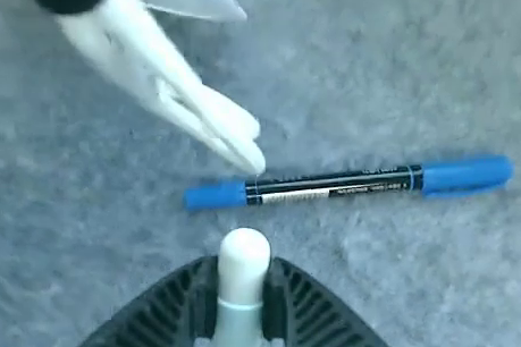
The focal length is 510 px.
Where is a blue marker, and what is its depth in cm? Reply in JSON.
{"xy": [347, 183], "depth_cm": 21.8}
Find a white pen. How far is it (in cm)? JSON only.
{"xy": [243, 253], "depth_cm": 12.3}
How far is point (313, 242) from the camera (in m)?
0.22
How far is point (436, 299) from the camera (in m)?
0.22
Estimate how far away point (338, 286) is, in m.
0.22
